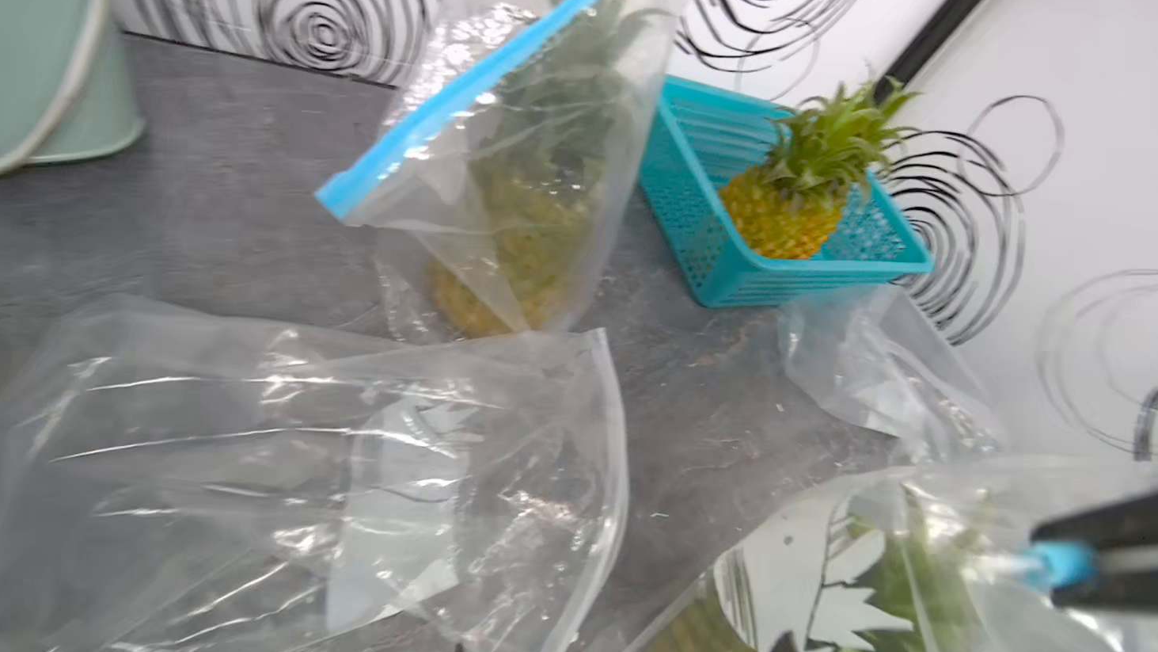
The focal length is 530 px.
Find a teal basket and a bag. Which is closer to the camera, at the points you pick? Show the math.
Teal basket: pixel (710, 134), depth ≈ 67.0 cm
Bag: pixel (499, 169), depth ≈ 26.8 cm
Comparison: 26.8 < 67.0
Closer to the camera: bag
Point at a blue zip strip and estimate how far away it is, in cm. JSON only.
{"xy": [346, 189], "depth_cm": 20.6}
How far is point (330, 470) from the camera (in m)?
0.328
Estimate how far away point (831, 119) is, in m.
0.475
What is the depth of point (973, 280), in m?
0.758
